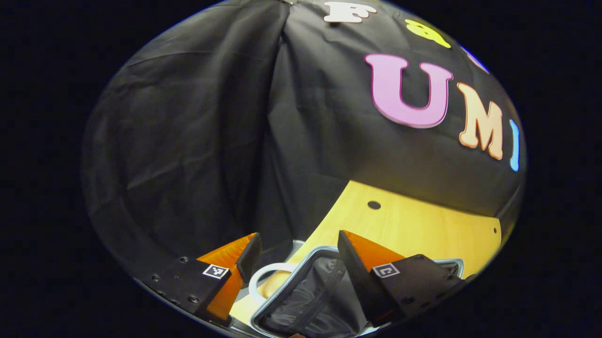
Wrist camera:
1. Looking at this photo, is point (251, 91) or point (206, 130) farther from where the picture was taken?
point (251, 91)
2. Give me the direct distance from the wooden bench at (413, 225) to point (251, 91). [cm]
80.6
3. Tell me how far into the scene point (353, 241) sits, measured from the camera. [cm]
11.5
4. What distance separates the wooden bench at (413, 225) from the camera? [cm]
38.1
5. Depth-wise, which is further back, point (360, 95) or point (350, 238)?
point (360, 95)
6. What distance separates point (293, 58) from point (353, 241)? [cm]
72.8
